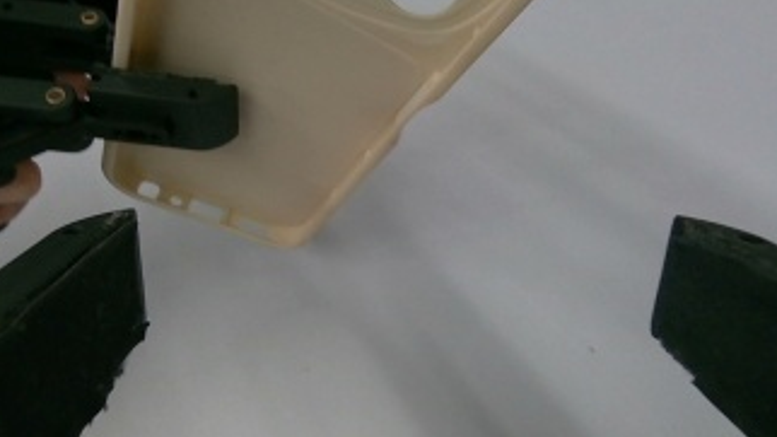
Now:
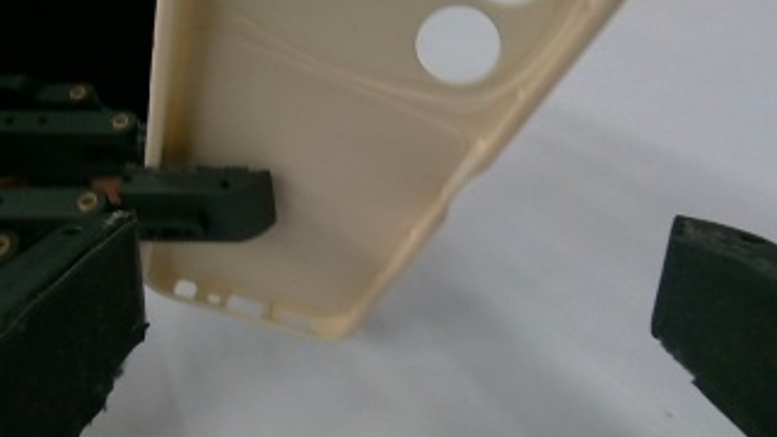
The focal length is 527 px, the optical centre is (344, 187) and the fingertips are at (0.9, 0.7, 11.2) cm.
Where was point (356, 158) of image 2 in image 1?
[313, 76]
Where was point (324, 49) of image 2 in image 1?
out of view
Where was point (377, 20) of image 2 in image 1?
out of view
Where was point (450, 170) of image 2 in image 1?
[405, 98]
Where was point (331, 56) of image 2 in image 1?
out of view
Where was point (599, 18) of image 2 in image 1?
out of view
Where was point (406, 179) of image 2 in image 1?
[364, 104]
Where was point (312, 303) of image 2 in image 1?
[269, 212]
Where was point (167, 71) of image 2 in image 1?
out of view
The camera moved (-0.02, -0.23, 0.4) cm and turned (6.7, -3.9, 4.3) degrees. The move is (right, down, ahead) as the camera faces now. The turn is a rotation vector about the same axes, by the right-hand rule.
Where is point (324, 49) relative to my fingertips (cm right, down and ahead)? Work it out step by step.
In image 1: out of view, so can't triangulate
Depth by eye ≈ 11.9 cm
Right of the camera = (x - centre x) * depth / focal length = (324 - 344) * 11.9 / 527 = -0.5 cm
Down from the camera = (y - centre y) * depth / focal length = (49 - 187) * 11.9 / 527 = -3.1 cm
From the fingertips = (right, down, depth) - fingertips = (-0.5, -3.1, 11.9) - (0.9, 0.7, 11.2) = (-1.4, -3.8, 0.7) cm
Between the fingers? no
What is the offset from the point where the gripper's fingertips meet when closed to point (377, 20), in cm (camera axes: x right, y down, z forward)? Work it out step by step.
In image 1: out of view, so can't triangulate
Depth by eye ≈ 11.3 cm
Right of the camera = (x - centre x) * depth / focal length = (377 - 344) * 11.3 / 527 = 0.7 cm
Down from the camera = (y - centre y) * depth / focal length = (20 - 187) * 11.3 / 527 = -3.6 cm
From the fingertips = (right, down, depth) - fingertips = (0.7, -3.6, 11.3) - (0.9, 0.7, 11.2) = (-0.2, -4.3, 0.1) cm
Between the fingers? no
